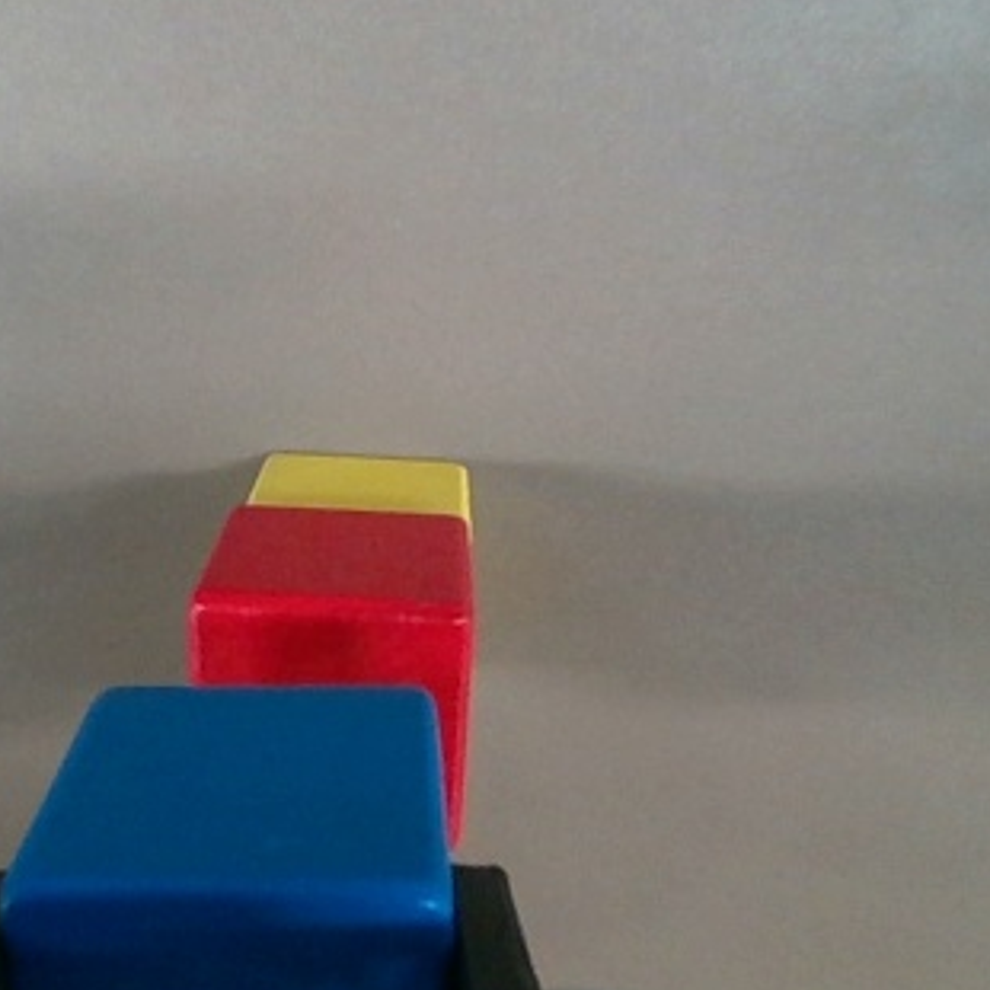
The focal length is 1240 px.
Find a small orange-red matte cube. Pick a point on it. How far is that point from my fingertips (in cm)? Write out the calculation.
Where the fingertips would meet: at (239, 924), depth ~ 16.4 cm
Small orange-red matte cube: at (308, 595), depth ~ 22.0 cm
Forward = object depth - fingertip depth = 22.0 - 16.4 = 5.6 cm
Right of the fingertips ~ 0.9 cm
Down from the fingertips ~ -3.8 cm
Total distance = sqrt(forward**2 + right**2 + down**2) = sqrt(5.6**2 + 0.9**2 + (-3.8)**2) = 6.8 cm
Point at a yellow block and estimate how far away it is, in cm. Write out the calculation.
Pixel: (336, 483)
Edge pixels: (261, 475), (468, 492)
Span in the image = sqrt((468 - 261)**2 + (492 - 475)**2) = 208 px
Physical span ~ 4.8 cm
Depth = focal length * physical span / span in the image = 1240 * 4.8 / 208 = 28.6 cm
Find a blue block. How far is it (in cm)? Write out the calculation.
Pixel: (231, 883)
Edge pixels: (11, 961), (448, 961)
Span in the image = 448 - 11 = 437 px
Physical span ~ 4.7 cm
Depth = focal length * physical span / span in the image = 1240 * 4.7 / 437 = 13.3 cm
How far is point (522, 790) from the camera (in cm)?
32.7
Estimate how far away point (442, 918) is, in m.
0.131
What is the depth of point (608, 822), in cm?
32.7
